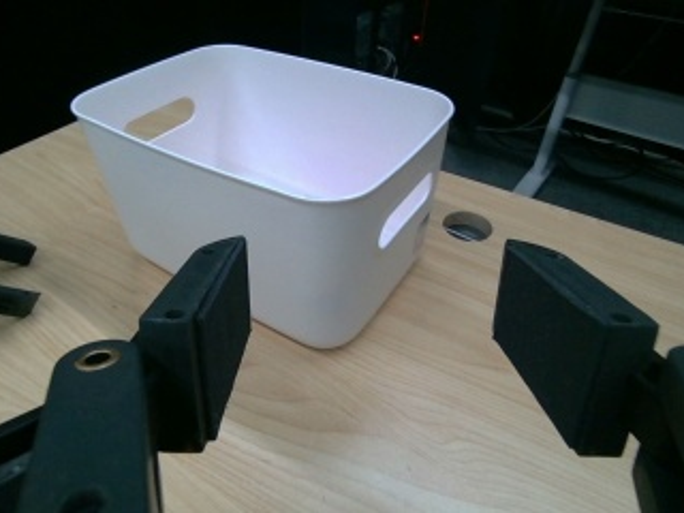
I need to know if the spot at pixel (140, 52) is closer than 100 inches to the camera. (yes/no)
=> Yes.
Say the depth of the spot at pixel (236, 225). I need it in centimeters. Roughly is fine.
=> Approx. 30 centimeters.
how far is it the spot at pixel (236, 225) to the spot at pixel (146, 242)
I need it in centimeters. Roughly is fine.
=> Approx. 14 centimeters.
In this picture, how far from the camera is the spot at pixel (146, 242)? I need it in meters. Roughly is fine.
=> Approx. 0.39 meters.
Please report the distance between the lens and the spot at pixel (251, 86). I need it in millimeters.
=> Approx. 459 millimeters.
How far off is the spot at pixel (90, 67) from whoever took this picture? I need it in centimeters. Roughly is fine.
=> Approx. 100 centimeters.
